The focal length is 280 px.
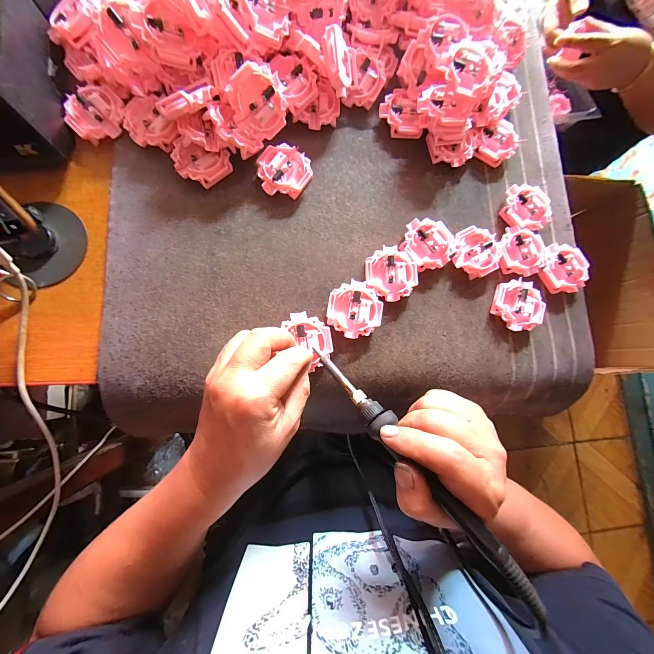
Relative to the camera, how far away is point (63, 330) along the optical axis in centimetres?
25.0

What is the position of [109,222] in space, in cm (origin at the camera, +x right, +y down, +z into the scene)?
(-20.7, -10.0, 26.4)

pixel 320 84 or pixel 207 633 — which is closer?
pixel 207 633

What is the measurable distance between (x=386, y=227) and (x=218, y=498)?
288mm

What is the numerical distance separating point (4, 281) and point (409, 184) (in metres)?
0.398

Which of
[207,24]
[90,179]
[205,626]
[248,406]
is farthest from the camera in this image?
[90,179]

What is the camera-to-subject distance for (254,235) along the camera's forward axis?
0.909 feet

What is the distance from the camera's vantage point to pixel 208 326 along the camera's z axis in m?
0.258

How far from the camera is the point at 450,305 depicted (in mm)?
293

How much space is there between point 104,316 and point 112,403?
0.080 m

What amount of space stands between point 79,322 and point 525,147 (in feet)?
1.716

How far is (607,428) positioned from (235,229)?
56.24 inches

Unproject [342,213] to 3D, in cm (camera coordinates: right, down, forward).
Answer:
(1.6, -12.0, 29.1)

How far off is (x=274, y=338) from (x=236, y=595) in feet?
0.679

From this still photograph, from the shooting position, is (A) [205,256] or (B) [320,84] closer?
(A) [205,256]

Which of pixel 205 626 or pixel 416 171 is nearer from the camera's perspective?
pixel 205 626

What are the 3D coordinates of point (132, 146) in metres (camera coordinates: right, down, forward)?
(-0.194, -0.180, 0.276)

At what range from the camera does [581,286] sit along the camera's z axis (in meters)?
0.299

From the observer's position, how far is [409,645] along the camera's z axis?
18.8cm

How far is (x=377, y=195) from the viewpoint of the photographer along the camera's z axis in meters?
0.299

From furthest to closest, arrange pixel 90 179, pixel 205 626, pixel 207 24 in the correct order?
pixel 90 179
pixel 207 24
pixel 205 626

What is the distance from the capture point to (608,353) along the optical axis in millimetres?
641

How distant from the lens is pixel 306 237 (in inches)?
11.11
